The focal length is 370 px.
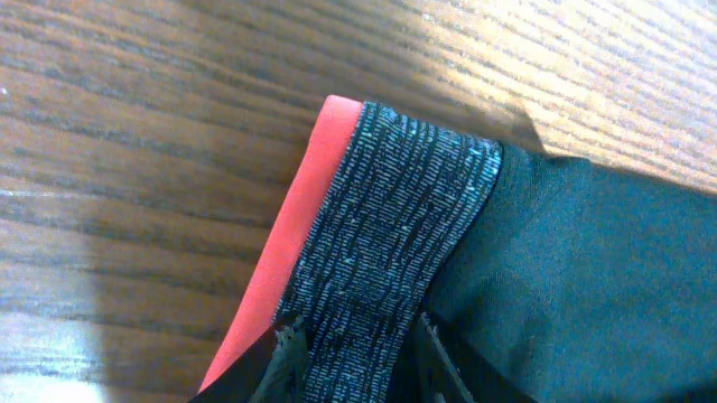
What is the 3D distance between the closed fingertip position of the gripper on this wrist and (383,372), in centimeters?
1.5

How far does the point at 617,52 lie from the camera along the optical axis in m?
0.14

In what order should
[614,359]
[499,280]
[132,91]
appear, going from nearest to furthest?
[132,91] → [499,280] → [614,359]

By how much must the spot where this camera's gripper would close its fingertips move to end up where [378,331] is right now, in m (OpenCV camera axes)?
(0.005, 0.001, 0.003)

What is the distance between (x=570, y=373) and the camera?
0.13m

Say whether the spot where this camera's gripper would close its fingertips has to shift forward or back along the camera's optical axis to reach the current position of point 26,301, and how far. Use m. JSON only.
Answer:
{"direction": "back", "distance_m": 0.017}

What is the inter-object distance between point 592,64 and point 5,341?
18.9cm

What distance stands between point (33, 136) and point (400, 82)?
0.295 ft

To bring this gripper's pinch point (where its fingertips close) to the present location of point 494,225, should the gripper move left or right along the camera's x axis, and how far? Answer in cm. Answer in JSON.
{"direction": "right", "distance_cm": 4.1}

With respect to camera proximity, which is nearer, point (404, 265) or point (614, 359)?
point (404, 265)

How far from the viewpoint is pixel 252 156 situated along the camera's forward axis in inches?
3.67

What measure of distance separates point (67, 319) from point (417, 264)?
83mm

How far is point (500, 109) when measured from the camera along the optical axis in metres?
0.12

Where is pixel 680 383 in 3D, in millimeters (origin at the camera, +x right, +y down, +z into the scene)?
(132, 75, 149)

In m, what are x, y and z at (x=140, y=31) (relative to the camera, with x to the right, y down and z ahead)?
(-0.051, -0.040, 0.084)

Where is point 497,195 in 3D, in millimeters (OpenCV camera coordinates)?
(41, -2, 108)

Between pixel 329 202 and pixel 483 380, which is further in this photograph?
pixel 329 202

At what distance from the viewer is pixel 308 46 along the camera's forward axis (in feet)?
0.32

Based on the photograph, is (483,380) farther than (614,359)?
No

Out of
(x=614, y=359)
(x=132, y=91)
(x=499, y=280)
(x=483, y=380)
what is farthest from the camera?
(x=614, y=359)

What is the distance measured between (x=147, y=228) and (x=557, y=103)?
13.4 centimetres

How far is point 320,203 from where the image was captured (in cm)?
9.2

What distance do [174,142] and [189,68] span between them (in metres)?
0.02

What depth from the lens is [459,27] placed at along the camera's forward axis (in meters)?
0.11

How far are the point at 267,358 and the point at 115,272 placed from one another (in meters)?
0.04

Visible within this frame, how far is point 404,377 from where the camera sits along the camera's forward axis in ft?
0.33

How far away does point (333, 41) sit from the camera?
100mm
